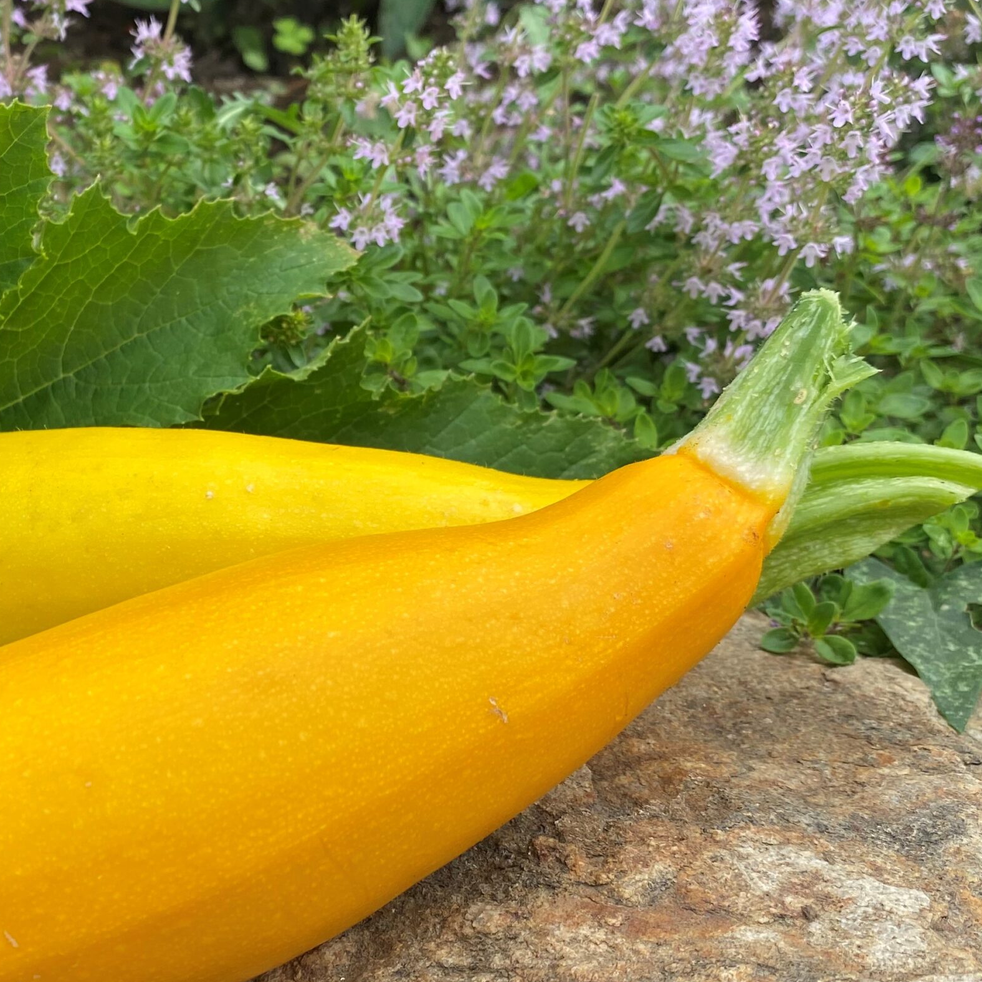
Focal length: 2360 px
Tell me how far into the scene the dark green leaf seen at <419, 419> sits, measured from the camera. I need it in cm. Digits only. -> 43.2
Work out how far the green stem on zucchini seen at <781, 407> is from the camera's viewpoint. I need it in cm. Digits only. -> 36.9
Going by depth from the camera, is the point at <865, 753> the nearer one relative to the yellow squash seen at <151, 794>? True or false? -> False
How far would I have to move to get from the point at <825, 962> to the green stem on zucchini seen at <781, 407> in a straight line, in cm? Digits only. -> 8.5
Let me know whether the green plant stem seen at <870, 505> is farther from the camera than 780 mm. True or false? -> False
